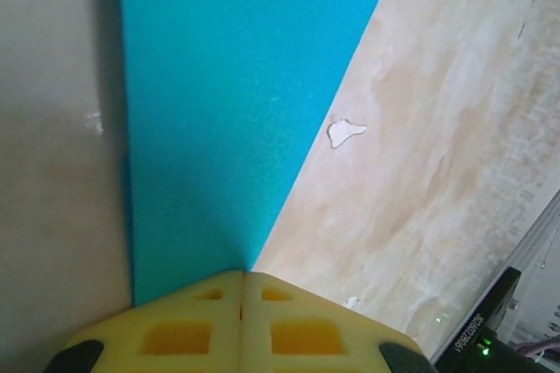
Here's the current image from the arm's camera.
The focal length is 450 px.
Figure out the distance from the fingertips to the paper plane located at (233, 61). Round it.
2 in
